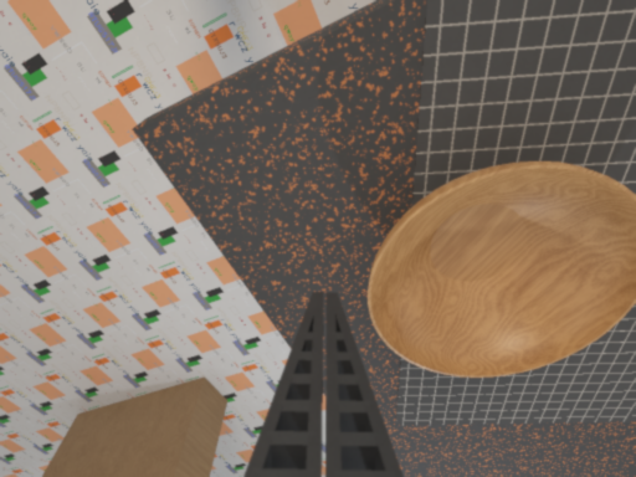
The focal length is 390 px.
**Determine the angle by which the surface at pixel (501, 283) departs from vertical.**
59°

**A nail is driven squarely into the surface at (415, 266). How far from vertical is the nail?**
33°

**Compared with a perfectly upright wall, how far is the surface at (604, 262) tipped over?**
41°

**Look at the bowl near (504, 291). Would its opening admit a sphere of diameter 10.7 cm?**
Yes

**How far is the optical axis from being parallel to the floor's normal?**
34°

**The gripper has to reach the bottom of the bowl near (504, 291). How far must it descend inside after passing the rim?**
5.0 cm

